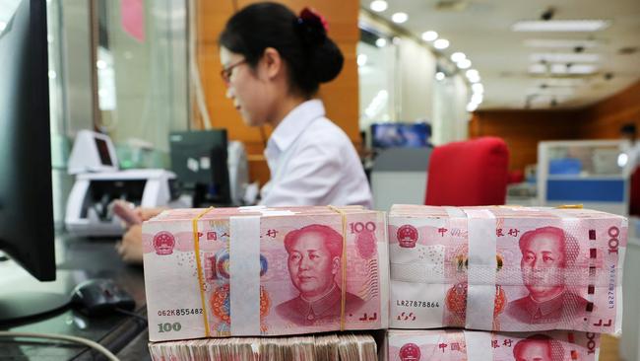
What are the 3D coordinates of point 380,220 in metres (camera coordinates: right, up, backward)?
(0.07, -0.04, -0.45)

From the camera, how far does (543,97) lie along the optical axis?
11.2m

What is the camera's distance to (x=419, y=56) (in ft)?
22.7

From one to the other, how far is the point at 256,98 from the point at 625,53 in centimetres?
828

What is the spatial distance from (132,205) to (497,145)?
1184 mm

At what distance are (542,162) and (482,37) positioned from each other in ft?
9.98

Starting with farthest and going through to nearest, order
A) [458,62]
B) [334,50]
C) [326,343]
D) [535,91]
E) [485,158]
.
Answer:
[535,91] → [458,62] → [334,50] → [485,158] → [326,343]

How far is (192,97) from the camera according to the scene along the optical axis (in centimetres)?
324

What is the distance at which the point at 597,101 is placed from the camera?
11.8 m

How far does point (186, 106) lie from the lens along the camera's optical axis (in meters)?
3.21

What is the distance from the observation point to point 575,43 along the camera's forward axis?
6652 millimetres

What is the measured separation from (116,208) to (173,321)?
0.88 m

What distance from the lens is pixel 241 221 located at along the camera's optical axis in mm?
439

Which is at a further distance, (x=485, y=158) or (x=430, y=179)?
(x=430, y=179)

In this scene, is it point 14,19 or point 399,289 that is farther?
point 14,19

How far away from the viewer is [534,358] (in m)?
0.45

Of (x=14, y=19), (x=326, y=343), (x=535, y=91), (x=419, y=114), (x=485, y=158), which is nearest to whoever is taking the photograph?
(x=326, y=343)

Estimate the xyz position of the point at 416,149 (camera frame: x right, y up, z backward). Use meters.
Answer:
(0.68, 0.22, -2.96)

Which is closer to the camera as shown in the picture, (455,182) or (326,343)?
(326,343)

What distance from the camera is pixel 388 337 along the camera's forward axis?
1.46 feet

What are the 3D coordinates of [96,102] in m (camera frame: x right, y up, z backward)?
(-1.05, 0.37, -1.96)

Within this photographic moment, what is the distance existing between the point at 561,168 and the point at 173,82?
3814 millimetres

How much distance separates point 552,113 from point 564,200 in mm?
10634
